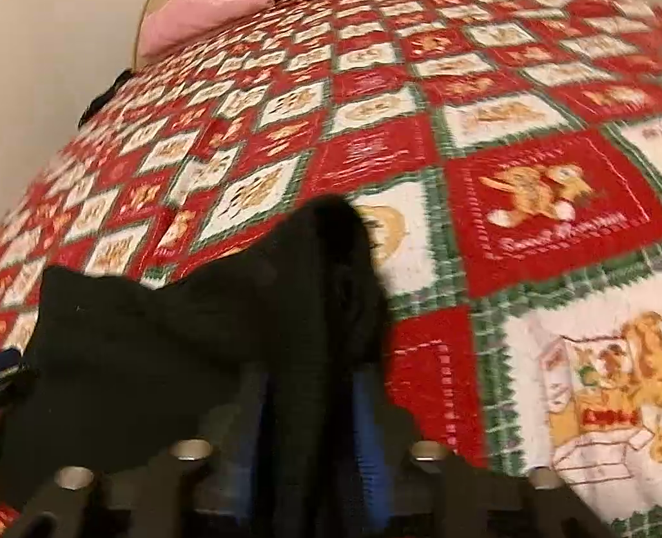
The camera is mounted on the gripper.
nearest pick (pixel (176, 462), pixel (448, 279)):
pixel (176, 462)
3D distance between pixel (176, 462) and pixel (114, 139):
73.7 centimetres
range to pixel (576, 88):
22.6 centimetres
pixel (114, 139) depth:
63.6 centimetres
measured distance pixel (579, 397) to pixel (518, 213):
8.0 centimetres
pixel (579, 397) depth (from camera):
9.4 centimetres
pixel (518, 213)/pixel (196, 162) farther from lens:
pixel (196, 162)
